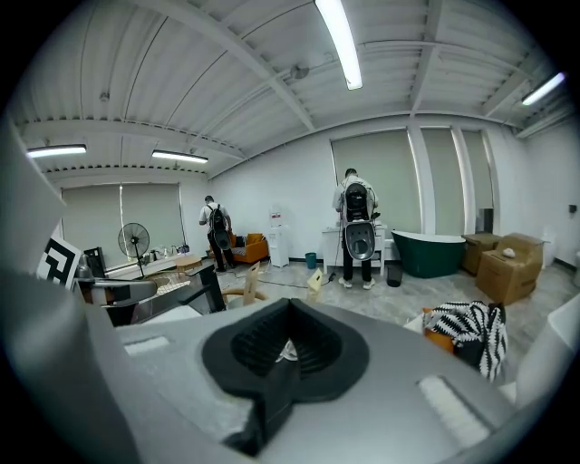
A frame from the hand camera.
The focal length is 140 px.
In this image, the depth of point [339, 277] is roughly 211.6 cm.
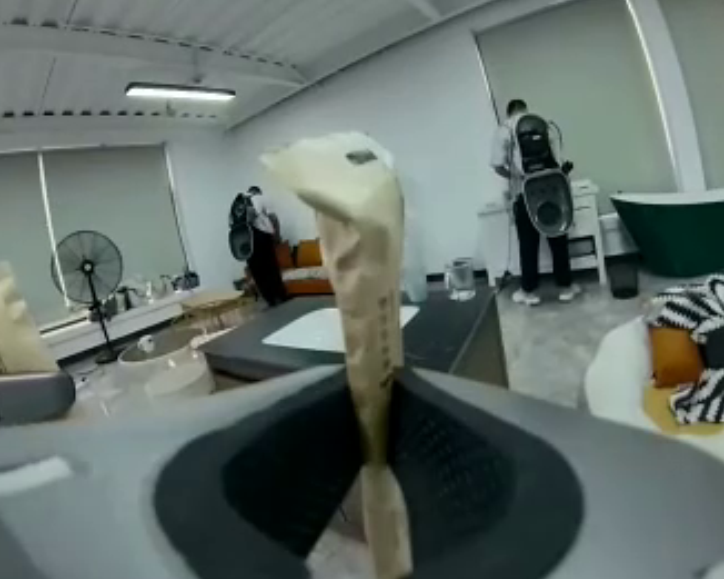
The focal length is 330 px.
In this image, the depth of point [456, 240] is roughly 354.1 cm.
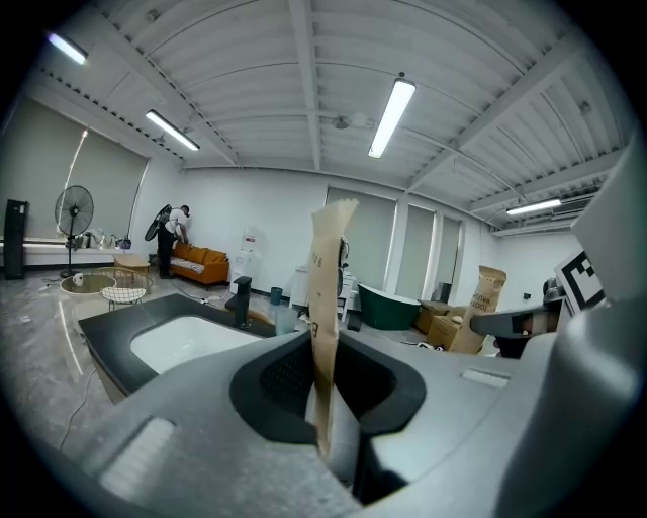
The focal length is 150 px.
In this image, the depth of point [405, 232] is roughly 312.8 cm.
